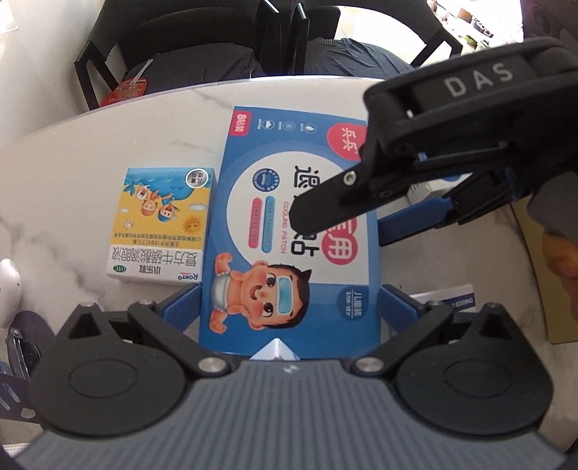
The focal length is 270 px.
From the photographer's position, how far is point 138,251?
0.478ft

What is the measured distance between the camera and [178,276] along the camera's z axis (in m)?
0.144

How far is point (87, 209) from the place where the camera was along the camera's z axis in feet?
0.563

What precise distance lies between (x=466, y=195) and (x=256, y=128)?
144 millimetres

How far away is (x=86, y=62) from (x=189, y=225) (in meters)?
0.636

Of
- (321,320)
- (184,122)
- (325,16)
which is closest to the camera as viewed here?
(321,320)

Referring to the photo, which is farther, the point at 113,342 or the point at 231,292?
the point at 231,292

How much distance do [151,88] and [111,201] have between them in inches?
24.08

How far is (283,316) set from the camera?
13.9 centimetres

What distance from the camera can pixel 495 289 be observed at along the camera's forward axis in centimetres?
18.3

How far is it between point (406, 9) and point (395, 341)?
99.4 cm

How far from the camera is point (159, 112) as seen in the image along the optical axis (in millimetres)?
211

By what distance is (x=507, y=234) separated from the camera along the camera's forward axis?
20.5 centimetres

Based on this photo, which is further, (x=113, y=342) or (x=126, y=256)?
(x=126, y=256)

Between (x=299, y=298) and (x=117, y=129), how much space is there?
0.217 metres

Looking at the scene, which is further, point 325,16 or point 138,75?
point 325,16

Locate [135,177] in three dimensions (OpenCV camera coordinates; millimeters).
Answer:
(-107, -32, 162)

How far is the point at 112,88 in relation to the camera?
598 mm

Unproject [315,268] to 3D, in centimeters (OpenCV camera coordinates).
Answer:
(1.4, 2.5, 15.1)

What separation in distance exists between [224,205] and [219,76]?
24.99 inches

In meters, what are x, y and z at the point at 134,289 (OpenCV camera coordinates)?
(-0.105, 0.044, 0.156)

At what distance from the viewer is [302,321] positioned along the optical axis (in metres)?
0.139

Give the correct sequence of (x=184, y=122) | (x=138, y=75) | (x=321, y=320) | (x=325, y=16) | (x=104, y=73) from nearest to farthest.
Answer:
(x=321, y=320)
(x=184, y=122)
(x=104, y=73)
(x=138, y=75)
(x=325, y=16)
